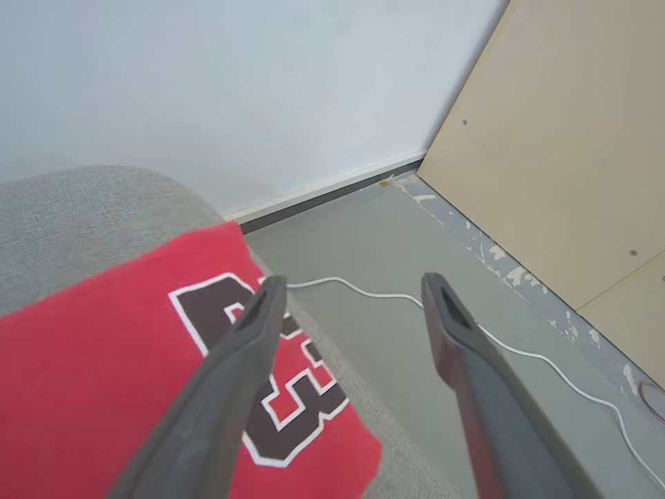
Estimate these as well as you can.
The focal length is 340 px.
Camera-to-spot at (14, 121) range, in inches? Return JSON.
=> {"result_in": 14.3}
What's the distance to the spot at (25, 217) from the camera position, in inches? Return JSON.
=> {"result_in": 10.4}
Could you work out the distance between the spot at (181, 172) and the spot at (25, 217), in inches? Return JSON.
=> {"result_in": 10.4}
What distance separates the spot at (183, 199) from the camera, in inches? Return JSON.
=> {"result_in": 13.4}
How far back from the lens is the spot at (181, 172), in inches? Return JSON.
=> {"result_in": 20.2}
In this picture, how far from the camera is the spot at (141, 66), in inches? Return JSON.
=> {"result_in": 15.7}
